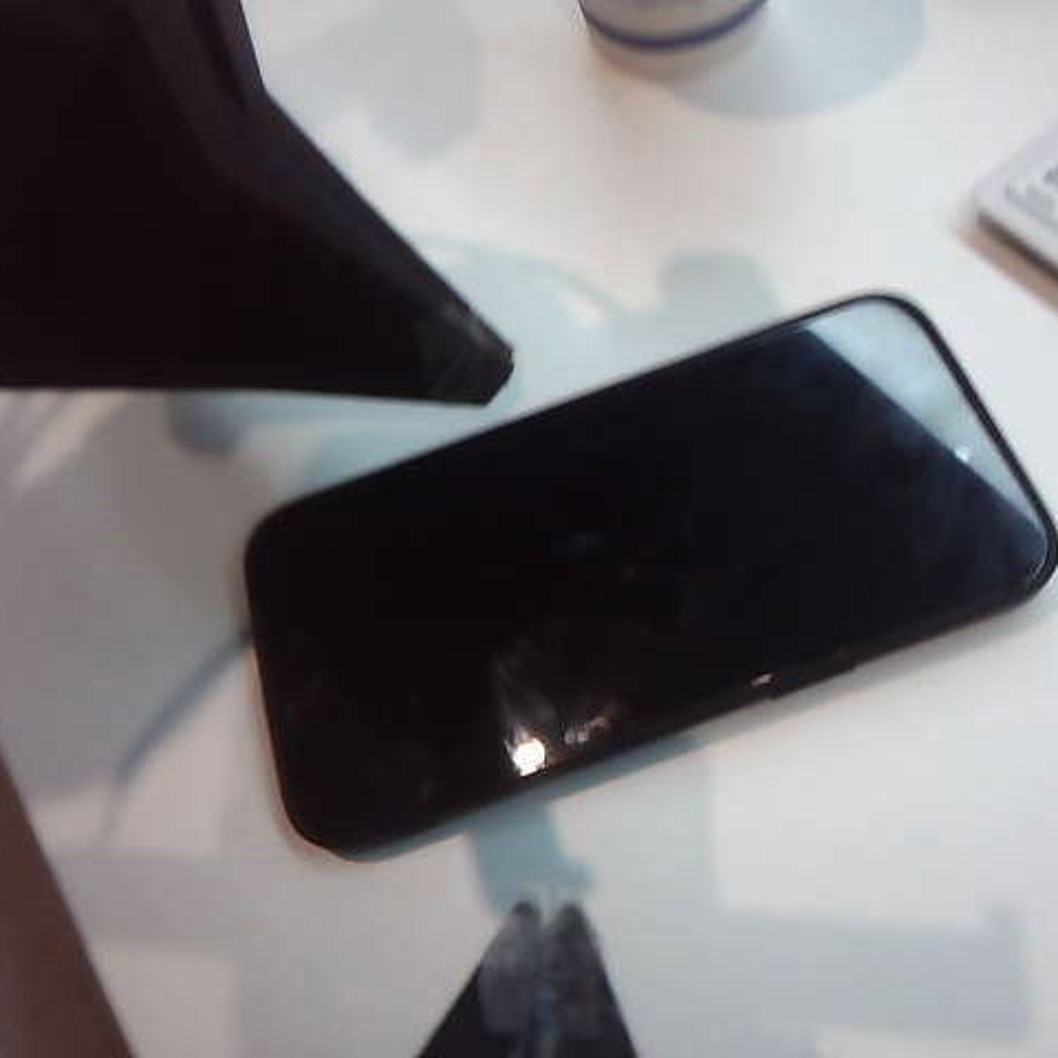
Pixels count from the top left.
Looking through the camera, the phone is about 0.21 metres away.
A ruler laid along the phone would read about 0.16 metres.
